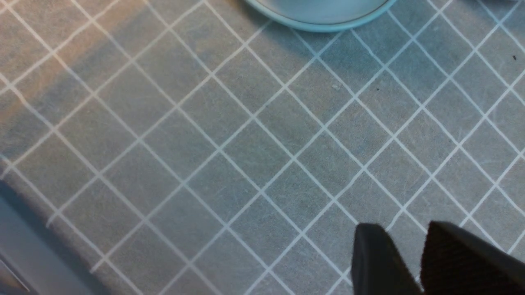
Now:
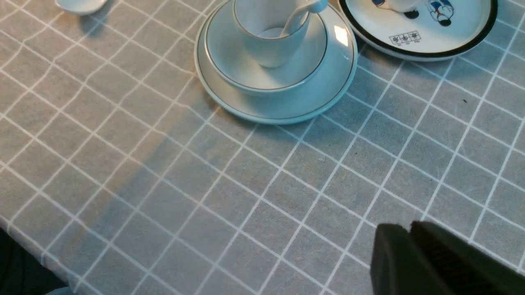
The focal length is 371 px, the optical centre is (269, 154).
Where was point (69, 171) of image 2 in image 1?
[9, 20]
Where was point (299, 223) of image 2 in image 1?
[291, 157]
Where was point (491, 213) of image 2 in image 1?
[500, 192]
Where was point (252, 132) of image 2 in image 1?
[259, 30]
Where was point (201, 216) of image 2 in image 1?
[175, 122]
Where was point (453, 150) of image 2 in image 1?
[483, 113]
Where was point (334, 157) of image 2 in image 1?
[351, 88]
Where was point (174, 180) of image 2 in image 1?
[148, 67]
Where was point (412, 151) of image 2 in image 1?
[439, 103]
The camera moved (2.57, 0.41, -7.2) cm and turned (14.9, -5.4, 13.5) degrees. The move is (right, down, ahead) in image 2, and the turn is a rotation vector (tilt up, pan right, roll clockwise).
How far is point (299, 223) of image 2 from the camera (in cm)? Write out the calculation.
Match in image 1: (291, 157)
Lens distortion: small
With the camera's turn undone = (291, 157) rotated by (-14.9, 5.4, -13.5) degrees = (339, 246)
Parallax in x = 339 − 299 = 40 px
Pixels from centre = 339 − 269 = 70 px
Depth = (focal length × move right − pixels from centre × move ahead) / parallax = (371 × 2.57 − 70 × (-7.2)) / 40 = (953.47 − (-504)) / 40 = 1457.47 / 40 = 36.4 cm
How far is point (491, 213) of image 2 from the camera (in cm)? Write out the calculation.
Match in image 1: (500, 192)
Lens distortion: small
With the camera's turn undone = (500, 192) rotated by (-14.9, 5.4, -13.5) degrees = (578, 232)
Parallax in x = 578 − 491 = 87 px
Pixels from centre = 578 − 269 = 309 px
Depth = (focal length × move right − pixels from centre × move ahead) / parallax = (371 × 2.57 − 309 × (-7.2)) / 87 = (953.47 − (-2224.8)) / 87 = 3178.27 / 87 = 36.5 cm
